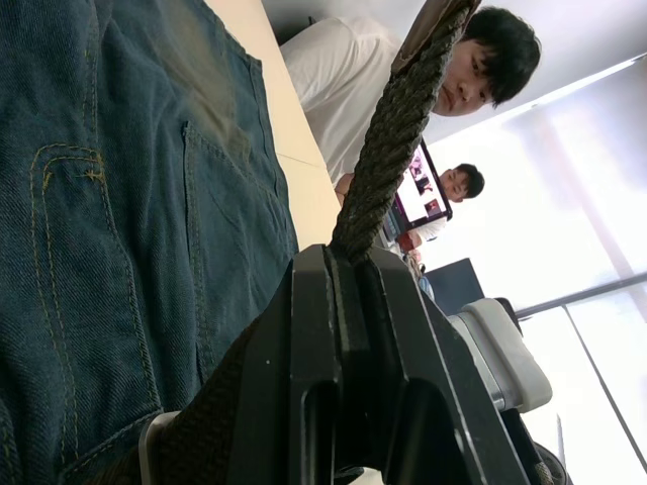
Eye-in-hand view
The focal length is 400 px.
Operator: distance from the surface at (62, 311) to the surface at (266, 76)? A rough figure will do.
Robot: distance from the surface at (62, 311) to the surface at (266, 76) is roughly 21 in
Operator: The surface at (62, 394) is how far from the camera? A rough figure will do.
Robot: The surface at (62, 394) is at a depth of 6 in.
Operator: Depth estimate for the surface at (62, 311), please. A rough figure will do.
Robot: The surface at (62, 311) has a depth from the camera of 6 in.
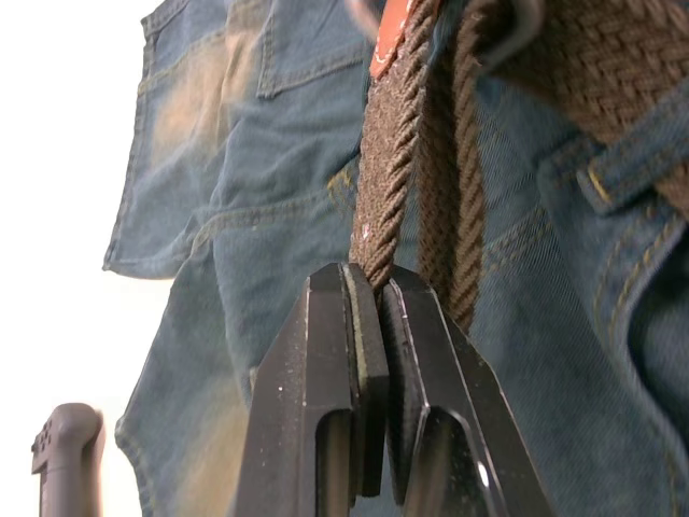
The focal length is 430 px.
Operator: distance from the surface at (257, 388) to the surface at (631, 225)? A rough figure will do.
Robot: distance from the surface at (257, 388) to the surface at (631, 225) is roughly 5 in
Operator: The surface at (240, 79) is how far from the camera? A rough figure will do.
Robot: The surface at (240, 79) is at a depth of 13 in.
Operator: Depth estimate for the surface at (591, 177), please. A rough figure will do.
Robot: The surface at (591, 177) has a depth from the camera of 5 in.
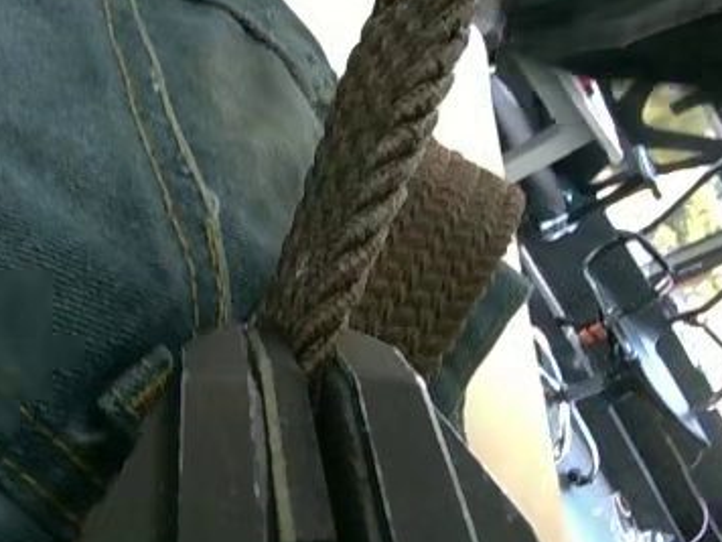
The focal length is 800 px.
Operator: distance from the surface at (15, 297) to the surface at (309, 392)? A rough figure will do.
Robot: distance from the surface at (15, 297) to the surface at (309, 392) is roughly 2 in
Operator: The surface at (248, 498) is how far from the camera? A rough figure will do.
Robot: The surface at (248, 498) is at a depth of 2 in.
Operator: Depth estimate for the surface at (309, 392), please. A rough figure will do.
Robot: The surface at (309, 392) has a depth from the camera of 3 in.
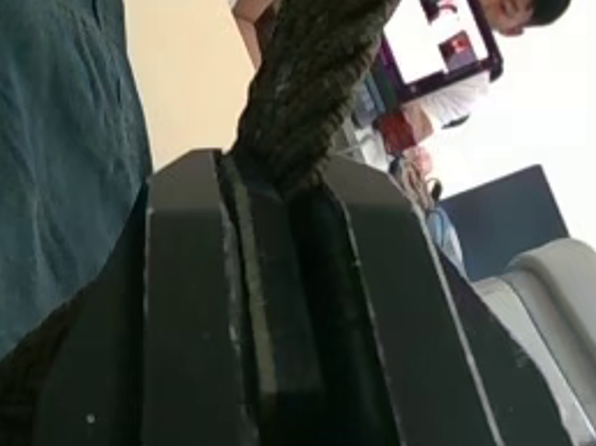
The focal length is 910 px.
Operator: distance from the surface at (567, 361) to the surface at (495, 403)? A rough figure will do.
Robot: distance from the surface at (567, 361) to the surface at (495, 403) is roughly 4 in
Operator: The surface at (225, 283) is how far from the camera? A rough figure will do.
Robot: The surface at (225, 283) is at a depth of 3 in.
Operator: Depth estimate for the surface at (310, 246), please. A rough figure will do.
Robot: The surface at (310, 246) has a depth from the camera of 3 in.
